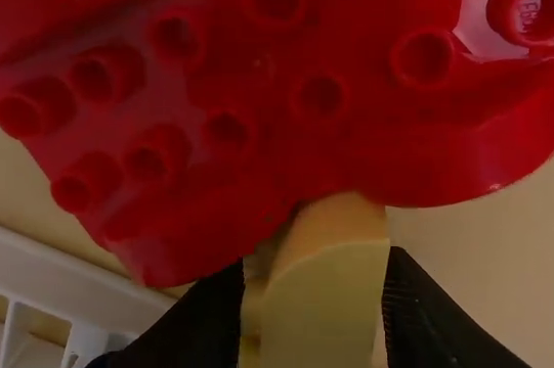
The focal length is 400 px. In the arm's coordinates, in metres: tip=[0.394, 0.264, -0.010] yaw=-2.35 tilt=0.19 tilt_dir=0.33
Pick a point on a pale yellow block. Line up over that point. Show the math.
Pale yellow block: pixel (323, 313)
Where the gripper would land: (313, 272)
Error right in the picture ≈ 0.006 m
Error up in the picture ≈ 0.012 m (measured in the arm's xy plane; from this camera angle, the point appears below the landing spot)
Picture right, in the arm's axes = (cos(yaw), sin(yaw)) = (cos(-2.35), sin(-2.35)) = (-0.703, -0.711)
Picture up, in the arm's axes = (-sin(yaw), cos(yaw)) = (0.711, -0.703)
Move = error right × picture right + error up × picture up = 0.006 × (-0.703, -0.711) + 0.012 × (0.711, -0.703) = (0.004, -0.013) m
Target = tip + move = (0.394, 0.264) + (0.004, -0.013) = (0.398, 0.251) m
Length of the move = √(0.004² + (-0.013)²) = 0.014 m
Lined up already (within 0.02 m)? 0.014 < 0.02, so yes
